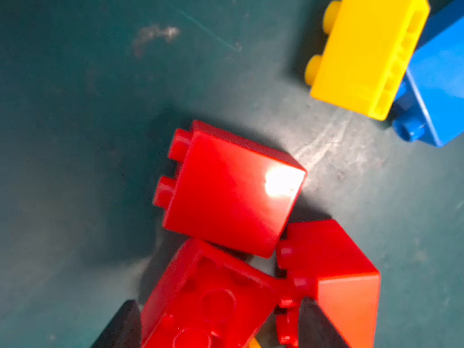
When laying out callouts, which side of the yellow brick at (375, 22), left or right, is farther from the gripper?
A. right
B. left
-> A
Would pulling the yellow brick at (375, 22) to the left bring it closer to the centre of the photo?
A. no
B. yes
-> B
